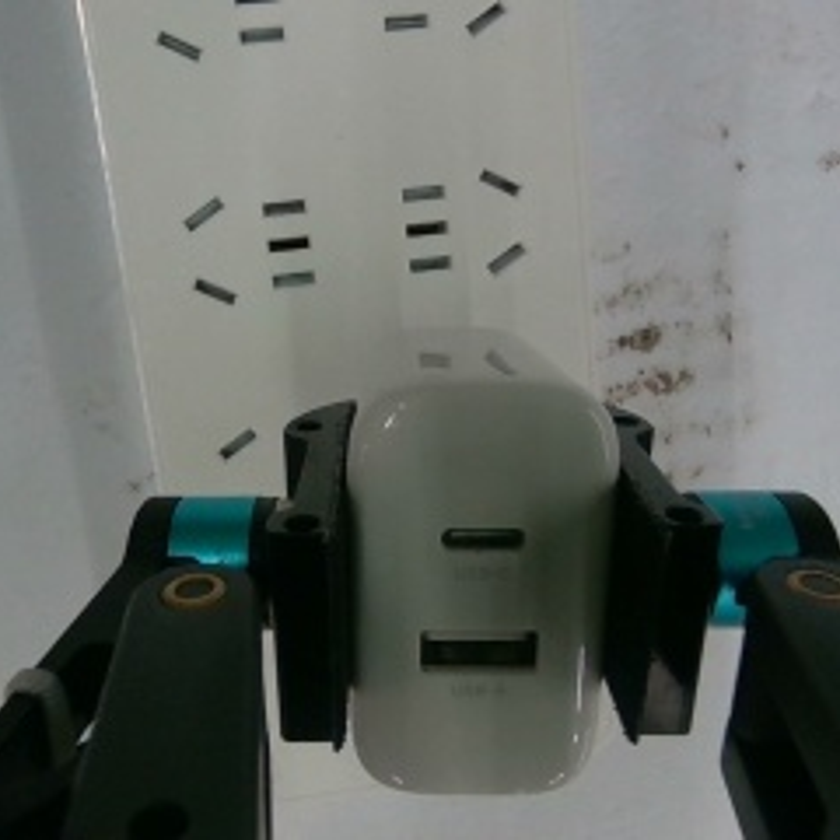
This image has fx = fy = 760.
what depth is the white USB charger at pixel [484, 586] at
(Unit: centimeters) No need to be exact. approximately 9 cm
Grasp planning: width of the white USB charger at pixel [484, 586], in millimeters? approximately 28 mm
